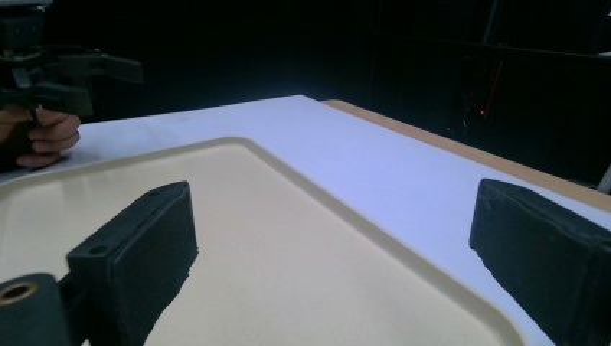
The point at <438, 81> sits 161.0 centimeters from the camera.
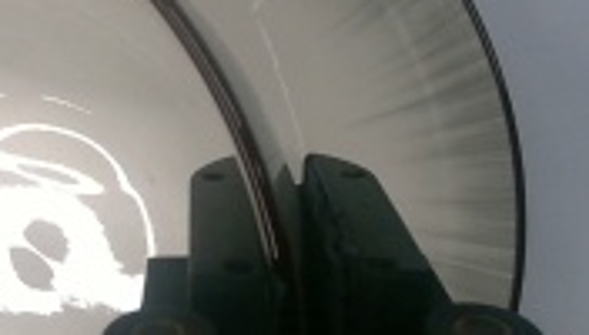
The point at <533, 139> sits 16.0 centimeters from the camera.
